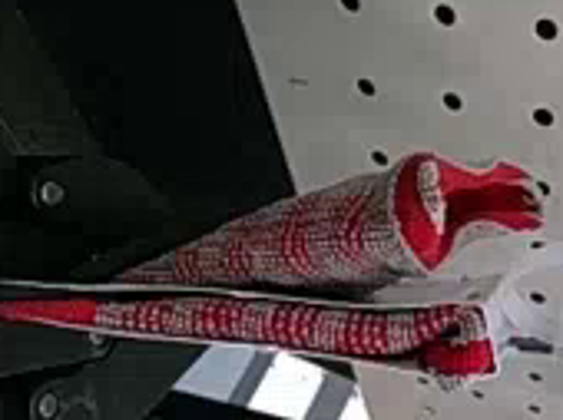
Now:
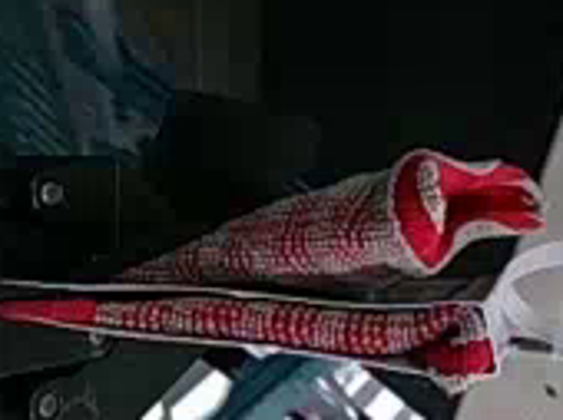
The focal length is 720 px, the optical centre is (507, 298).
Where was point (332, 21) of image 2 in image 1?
[107, 57]
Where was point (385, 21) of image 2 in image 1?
[147, 40]
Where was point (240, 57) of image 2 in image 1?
[56, 121]
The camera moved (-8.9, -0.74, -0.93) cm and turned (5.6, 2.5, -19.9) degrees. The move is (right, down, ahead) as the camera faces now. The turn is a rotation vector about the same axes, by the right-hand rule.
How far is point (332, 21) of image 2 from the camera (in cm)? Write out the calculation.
In image 1: (107, 57)
Lens distortion: small
Without the rotation = (107, 57) rotated by (-5.6, -2.5, 19.9) degrees = (175, 3)
Disparity in x = 175 - 332 = -157 px
Pixels from centre = 175 - 507 = -332 px
Depth = (focal length * move right - pixels from centre * move ahead) / disparity = (720 * (-8.9) - (-332) * (-0.93)) / (-157) = (-6408 - 308.76) / (-157) = -6716.76 / (-157) = 42.8 cm
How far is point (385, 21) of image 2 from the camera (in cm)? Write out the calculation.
In image 1: (147, 40)
Lens distortion: small
Without the rotation = (147, 40) rotated by (-5.6, -2.5, 19.9) degrees = (218, 2)
Disparity in x = 218 - 385 = -167 px
Pixels from centre = 218 - 507 = -289 px
Depth = (focal length * move right - pixels from centre * move ahead) / disparity = (720 * (-8.9) - (-289) * (-0.93)) / (-167) = (-6408 - 268.77) / (-167) = -6676.77 / (-167) = 40.0 cm
